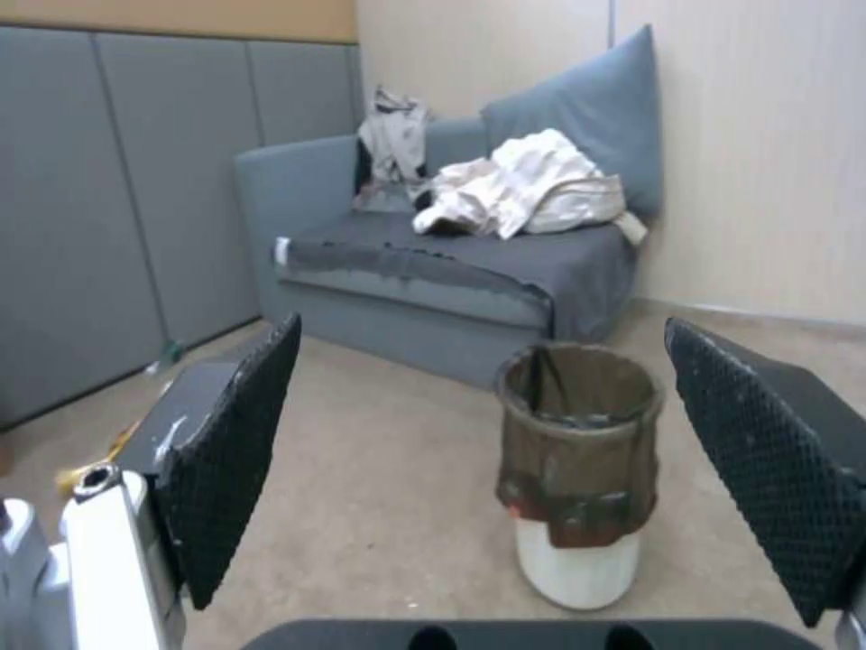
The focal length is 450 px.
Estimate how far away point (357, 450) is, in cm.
110.4
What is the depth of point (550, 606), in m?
0.68
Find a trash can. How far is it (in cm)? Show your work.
Pixel: (578, 470)
Edge pixels: (499, 475), (656, 475)
Size in pixels = 656 − 499 = 157 px
Real size ≈ 22.1 cm
Depth = focal length × real size / size in pixels = 450 × 22.1 / 157 = 63.3 cm
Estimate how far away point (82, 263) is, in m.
1.55
